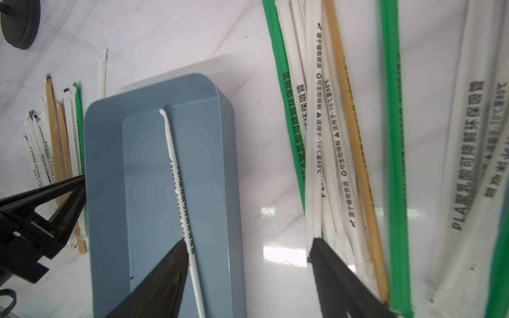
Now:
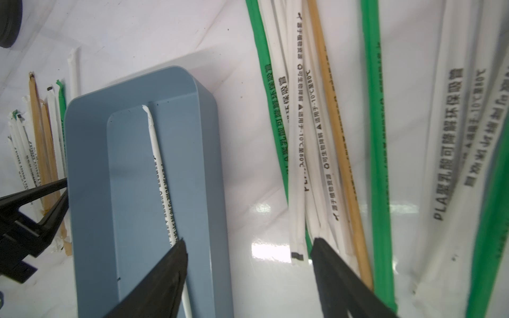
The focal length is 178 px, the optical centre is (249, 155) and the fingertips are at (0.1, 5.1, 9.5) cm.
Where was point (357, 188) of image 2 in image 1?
[374, 195]
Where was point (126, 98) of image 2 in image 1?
[144, 102]
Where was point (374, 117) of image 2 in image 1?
[393, 126]
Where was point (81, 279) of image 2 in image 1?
[96, 277]
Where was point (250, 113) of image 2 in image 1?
[267, 119]
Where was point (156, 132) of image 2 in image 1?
[172, 135]
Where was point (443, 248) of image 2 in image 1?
[461, 258]
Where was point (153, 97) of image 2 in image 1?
[170, 101]
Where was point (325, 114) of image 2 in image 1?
[343, 122]
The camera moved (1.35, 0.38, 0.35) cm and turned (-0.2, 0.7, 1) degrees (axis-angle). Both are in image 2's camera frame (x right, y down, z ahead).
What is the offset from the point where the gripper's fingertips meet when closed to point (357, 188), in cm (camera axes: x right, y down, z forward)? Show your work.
In image 1: (374, 195)
Lens distortion: small
Without the rotation = (374, 195) rotated by (0.2, -0.7, -1) degrees = (371, 192)
Shift in x = 371 - 357 = 14 px
Pixels from centre = 371 - 249 = 122 px
Depth = (focal length × move right - pixels from centre × move ahead) / shift = (178 × 1.35 - 122 × 0.35) / 14 = (240.3 - 42.7) / 14 = 197.6 / 14 = 14.1 cm
Right of the camera ≈ 8.5 cm
Down from the camera ≈ 2.4 cm
From the fingertips = (right, down, depth) - fingertips = (8.5, 2.4, 14.1) - (0.1, 5.1, 9.5) = (8.4, -2.7, 4.6) cm
Between the fingers? no
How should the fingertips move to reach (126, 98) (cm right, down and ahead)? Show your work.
In image 1: (144, 102)
Lens distortion: small
Without the rotation = (144, 102) rotated by (0.2, -0.7, -1) degrees = (140, 103)
Shift in x = 140 - 126 = 14 px
Pixels from centre = 140 - 249 = -109 px
Depth = (focal length × move right - pixels from centre × move ahead) / shift = (178 × 1.35 - (-109) × 0.35) / 14 = (240.3 - (-38.15)) / 14 = 278.45 / 14 = 19.9 cm
Right of the camera ≈ -13.8 cm
Down from the camera ≈ -5.9 cm
From the fingertips = (right, down, depth) - fingertips = (-13.8, -5.9, 19.9) - (0.1, 5.1, 9.5) = (-13.9, -11.0, 10.4) cm
Between the fingers? no
